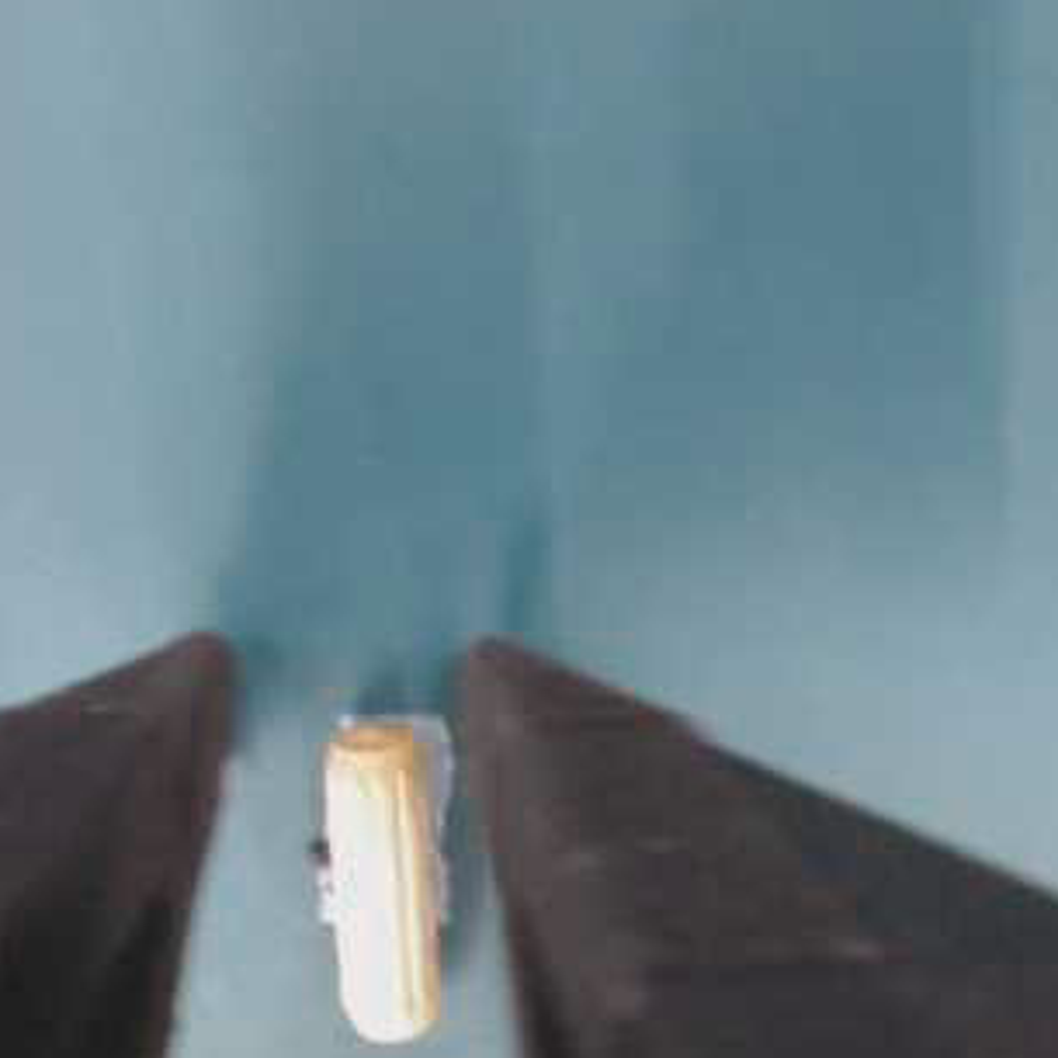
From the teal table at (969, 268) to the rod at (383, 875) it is 5cm.
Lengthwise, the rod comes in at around 2cm.
